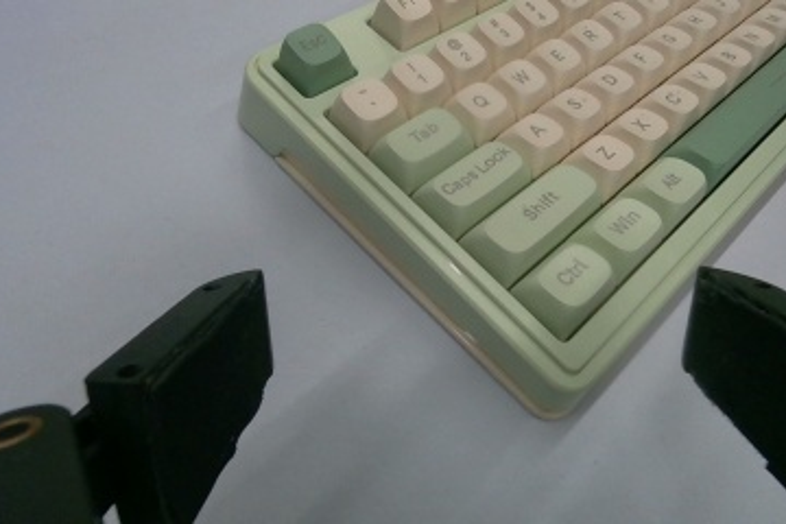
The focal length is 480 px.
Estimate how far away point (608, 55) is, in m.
0.168
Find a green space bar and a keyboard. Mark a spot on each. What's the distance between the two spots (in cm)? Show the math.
Green space bar: pixel (749, 112), depth ≈ 15.5 cm
Keyboard: pixel (542, 145), depth ≈ 13.8 cm
Gap across the image ≈ 7.4 cm
Depth gap = 15.5 − 13.8 = 1.7 cm
Total distance = √(gap across the image² + depth gap²) = √(7.4² + 1.7²) = 7.6 cm
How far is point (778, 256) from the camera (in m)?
0.159
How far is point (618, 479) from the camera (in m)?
0.119
